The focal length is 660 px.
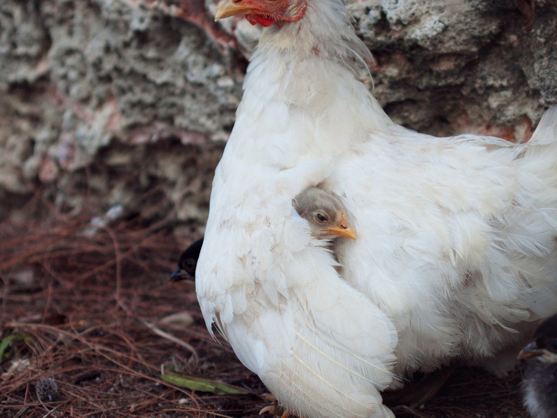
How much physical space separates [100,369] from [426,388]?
1.46 metres

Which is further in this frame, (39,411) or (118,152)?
(118,152)

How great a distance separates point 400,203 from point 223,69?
1.70m

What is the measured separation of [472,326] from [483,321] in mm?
42

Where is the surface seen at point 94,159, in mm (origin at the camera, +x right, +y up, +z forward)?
(-1212, 327, 4285)

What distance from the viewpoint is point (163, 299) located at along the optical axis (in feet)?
12.6

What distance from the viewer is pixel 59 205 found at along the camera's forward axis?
14.9 feet

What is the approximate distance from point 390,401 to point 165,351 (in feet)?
3.76

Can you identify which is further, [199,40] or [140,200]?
[140,200]

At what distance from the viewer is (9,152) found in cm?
468

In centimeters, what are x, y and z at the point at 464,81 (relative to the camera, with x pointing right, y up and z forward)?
(86, 59, 310)

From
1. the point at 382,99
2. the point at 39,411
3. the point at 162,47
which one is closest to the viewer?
the point at 39,411

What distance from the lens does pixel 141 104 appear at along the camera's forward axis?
4082 millimetres

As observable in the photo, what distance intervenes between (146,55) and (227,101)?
652mm

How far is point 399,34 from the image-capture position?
3.04 meters

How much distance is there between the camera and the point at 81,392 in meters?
2.86

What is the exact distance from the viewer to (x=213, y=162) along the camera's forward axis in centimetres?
403

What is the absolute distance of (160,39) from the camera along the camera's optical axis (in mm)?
3889

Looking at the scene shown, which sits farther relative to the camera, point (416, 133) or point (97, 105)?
point (97, 105)

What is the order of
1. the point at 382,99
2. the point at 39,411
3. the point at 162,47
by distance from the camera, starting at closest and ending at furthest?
the point at 39,411 < the point at 382,99 < the point at 162,47

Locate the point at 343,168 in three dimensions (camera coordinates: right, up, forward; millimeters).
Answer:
(247, 154, 2514)

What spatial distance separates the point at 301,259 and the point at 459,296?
0.55m

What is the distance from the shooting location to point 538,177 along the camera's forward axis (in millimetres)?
2268
